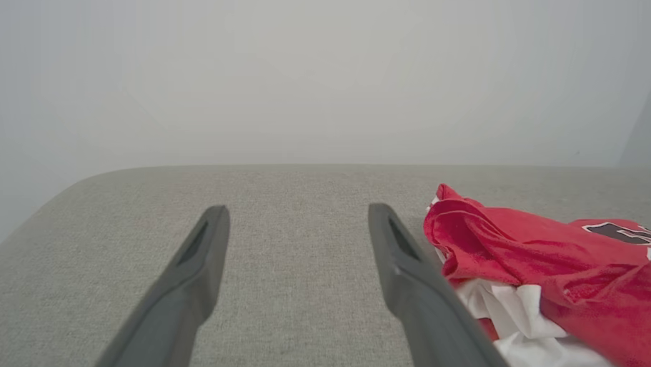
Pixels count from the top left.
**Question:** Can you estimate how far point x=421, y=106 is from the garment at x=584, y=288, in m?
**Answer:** Straight line: 0.46 metres.

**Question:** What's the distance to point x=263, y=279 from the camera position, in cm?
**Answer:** 29 centimetres, roughly.

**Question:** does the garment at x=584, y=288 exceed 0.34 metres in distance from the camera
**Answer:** No.

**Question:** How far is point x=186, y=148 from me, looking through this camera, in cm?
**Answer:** It's roughly 61 centimetres from the lens.

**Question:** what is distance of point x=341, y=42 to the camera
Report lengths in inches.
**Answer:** The depth is 22 inches.

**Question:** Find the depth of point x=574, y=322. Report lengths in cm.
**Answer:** 22 centimetres from the camera.

